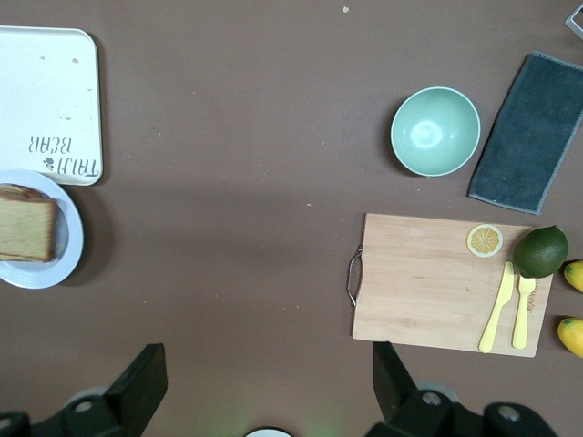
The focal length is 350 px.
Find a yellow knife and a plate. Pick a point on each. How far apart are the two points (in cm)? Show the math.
Yellow knife: pixel (506, 286), depth ~ 60.4 cm
Plate: pixel (21, 273), depth ~ 66.6 cm
Difference across the image ~ 88.9 cm
Depth difference = 66.6 - 60.4 = 6.2 cm
Distance = sqrt(difference across the image**2 + depth difference**2) = sqrt(88.9**2 + 6.2**2) = 89.1 cm
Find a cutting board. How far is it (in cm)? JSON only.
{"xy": [428, 293], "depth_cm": 62.0}
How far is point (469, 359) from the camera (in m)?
0.643
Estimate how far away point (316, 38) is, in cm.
57.0
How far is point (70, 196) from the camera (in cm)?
65.7
